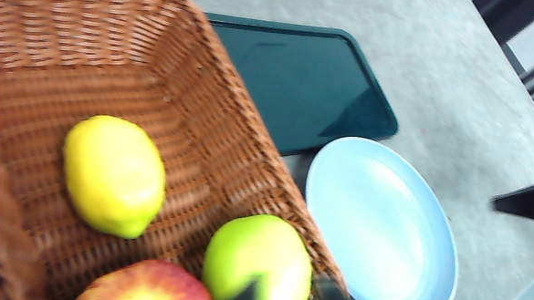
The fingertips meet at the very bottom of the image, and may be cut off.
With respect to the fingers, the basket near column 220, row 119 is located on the left.
